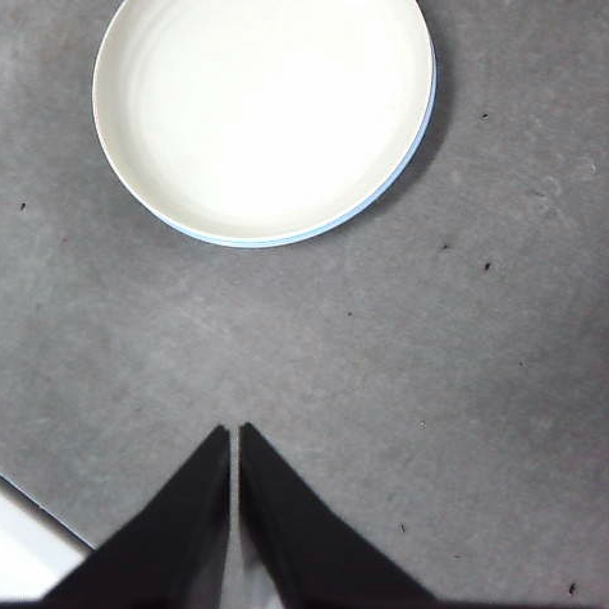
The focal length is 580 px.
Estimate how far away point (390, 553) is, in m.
0.300
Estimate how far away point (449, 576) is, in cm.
29.1
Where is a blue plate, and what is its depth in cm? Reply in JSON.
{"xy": [420, 126], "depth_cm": 31.7}
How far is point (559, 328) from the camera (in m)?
0.302
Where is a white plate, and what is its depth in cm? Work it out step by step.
Position in the image: (262, 114)
Edge pixels: (95, 124), (427, 124)
Size in pixels = 427 - 95 = 332 px
Physical size ~ 20.4 cm
Distance from the camera = focal length * physical size / size in pixels = 580 * 20.4 / 332 = 35.6 cm
